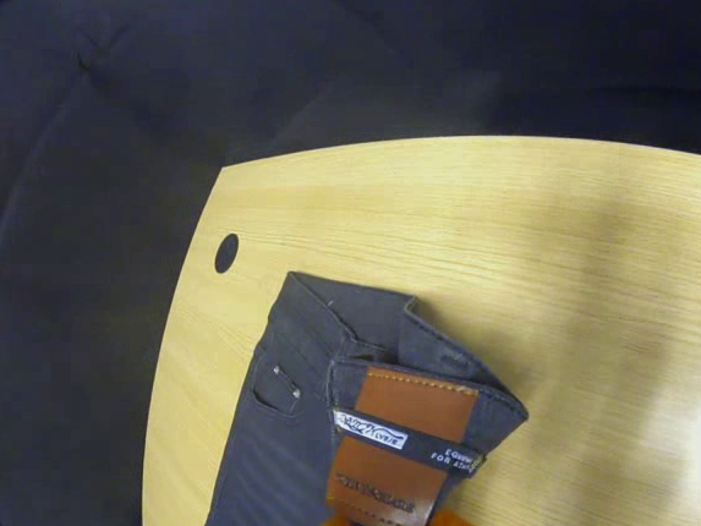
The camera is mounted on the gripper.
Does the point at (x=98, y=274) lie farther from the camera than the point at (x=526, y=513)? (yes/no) Yes
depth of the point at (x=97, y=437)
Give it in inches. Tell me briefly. Maybe 16.9 inches.
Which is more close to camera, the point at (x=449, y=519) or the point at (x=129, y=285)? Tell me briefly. Closer: the point at (x=449, y=519)
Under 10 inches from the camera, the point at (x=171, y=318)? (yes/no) No
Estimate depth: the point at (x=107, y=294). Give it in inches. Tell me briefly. 17.0 inches, roughly.
